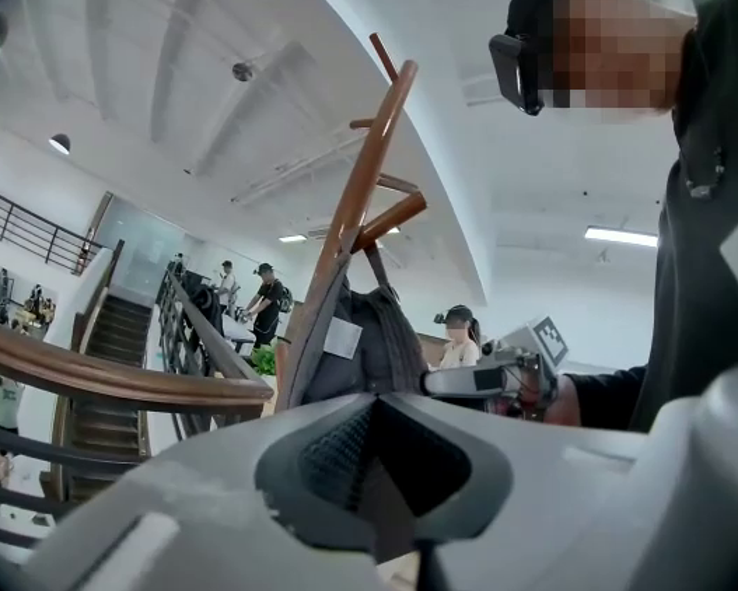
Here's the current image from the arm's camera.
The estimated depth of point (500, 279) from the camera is 11 ft.
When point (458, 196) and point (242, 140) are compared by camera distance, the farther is point (242, 140).
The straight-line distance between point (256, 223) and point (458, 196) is 18 ft.
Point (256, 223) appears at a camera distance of 17 ft.
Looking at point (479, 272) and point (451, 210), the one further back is point (479, 272).
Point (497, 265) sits 11 ft from the camera.
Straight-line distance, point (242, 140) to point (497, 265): 16 ft.
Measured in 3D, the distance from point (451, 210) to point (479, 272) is 4 ft.
